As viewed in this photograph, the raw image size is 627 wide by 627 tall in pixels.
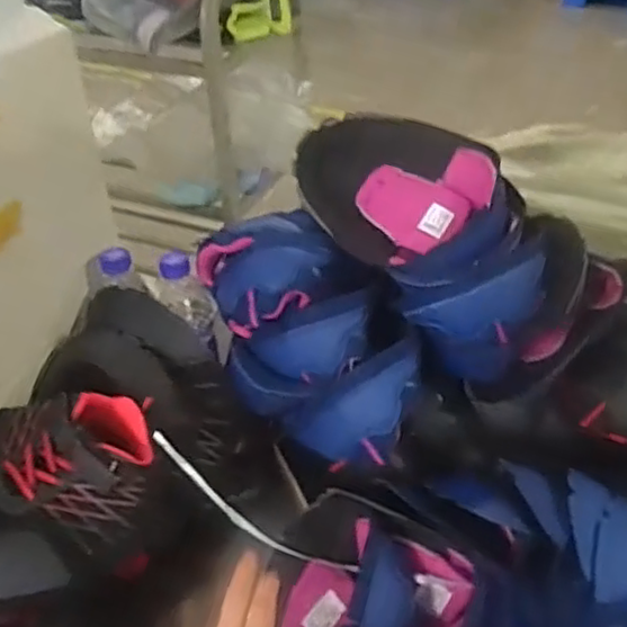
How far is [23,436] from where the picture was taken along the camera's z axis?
641mm

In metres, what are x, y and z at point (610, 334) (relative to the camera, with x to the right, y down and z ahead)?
(0.305, 0.021, 0.744)

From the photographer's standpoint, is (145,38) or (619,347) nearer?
(619,347)

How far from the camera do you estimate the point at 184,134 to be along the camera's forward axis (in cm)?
116.9

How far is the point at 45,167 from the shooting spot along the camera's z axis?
0.685 m

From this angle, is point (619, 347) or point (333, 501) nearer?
point (333, 501)

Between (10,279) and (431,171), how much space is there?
42.1cm

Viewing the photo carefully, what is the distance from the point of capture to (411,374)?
2.290ft

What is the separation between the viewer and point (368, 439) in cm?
69.8

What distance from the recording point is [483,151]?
73.4 cm

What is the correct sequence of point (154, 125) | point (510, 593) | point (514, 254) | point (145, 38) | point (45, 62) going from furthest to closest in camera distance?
point (154, 125) > point (145, 38) > point (514, 254) > point (45, 62) > point (510, 593)

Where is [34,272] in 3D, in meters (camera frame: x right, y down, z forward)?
(-0.269, -0.041, 0.719)

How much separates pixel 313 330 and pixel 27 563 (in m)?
0.303

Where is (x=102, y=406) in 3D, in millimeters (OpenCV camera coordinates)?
(-184, 80, 662)

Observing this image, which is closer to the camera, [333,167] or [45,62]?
[45,62]

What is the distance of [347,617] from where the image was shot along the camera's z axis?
0.603 metres

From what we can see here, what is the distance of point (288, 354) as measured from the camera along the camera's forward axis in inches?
27.91

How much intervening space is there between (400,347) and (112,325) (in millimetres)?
288

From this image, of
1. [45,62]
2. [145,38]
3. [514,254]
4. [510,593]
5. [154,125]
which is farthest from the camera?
[154,125]

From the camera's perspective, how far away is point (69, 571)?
1.953ft

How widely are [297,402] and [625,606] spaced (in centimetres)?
32.7

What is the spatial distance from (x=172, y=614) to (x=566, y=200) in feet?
4.334

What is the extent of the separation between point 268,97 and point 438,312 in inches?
23.03
